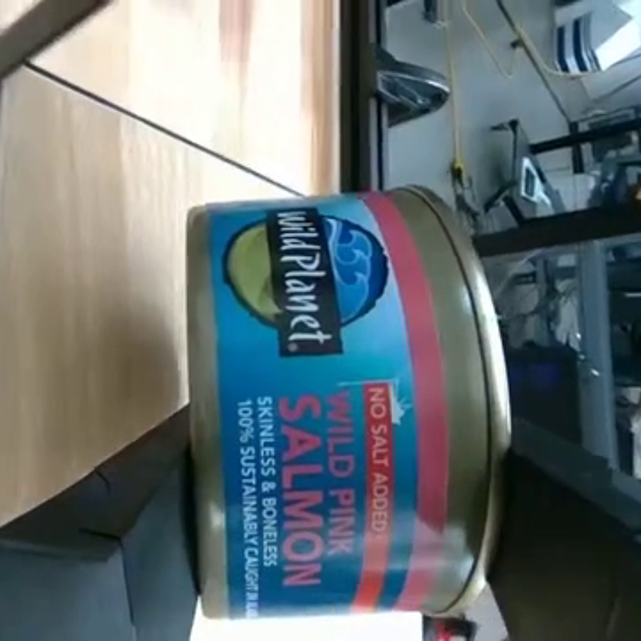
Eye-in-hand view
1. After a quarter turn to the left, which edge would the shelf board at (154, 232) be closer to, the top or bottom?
bottom
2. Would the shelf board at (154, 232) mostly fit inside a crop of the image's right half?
no
